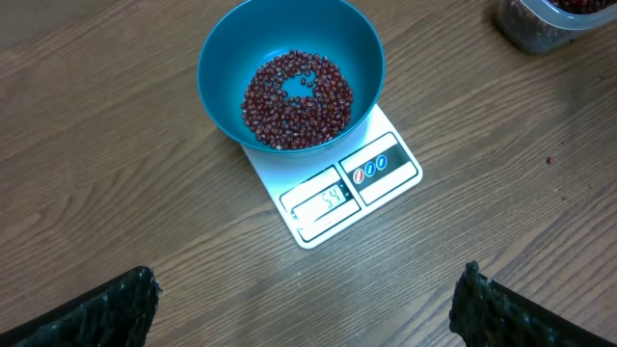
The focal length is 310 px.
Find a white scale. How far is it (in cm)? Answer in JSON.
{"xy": [329, 187], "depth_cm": 32.6}
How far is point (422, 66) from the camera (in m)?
0.38
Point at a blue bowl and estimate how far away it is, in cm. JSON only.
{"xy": [268, 27], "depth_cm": 32.3}
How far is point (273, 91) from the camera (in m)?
0.34
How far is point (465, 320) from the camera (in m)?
0.09
